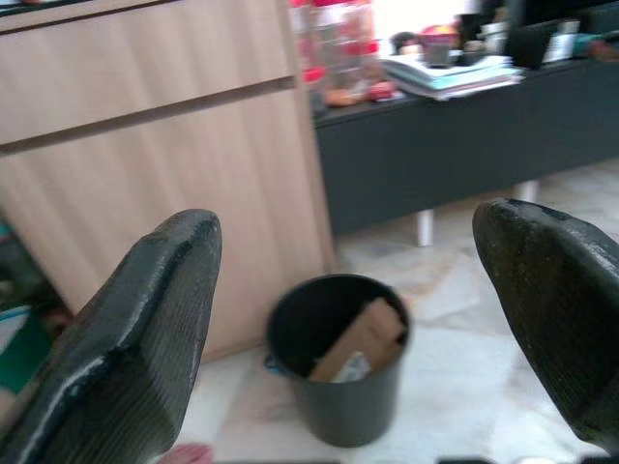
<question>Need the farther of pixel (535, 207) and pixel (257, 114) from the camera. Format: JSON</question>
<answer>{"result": "pixel (257, 114)"}</answer>
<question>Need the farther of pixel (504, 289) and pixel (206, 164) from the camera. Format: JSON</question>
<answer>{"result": "pixel (206, 164)"}</answer>
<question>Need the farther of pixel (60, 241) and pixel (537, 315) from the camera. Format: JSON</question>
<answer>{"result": "pixel (60, 241)"}</answer>
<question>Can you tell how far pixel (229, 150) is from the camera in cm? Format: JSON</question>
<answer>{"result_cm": 75.7}</answer>
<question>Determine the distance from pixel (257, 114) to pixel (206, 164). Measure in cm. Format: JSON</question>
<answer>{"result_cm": 13.9}</answer>
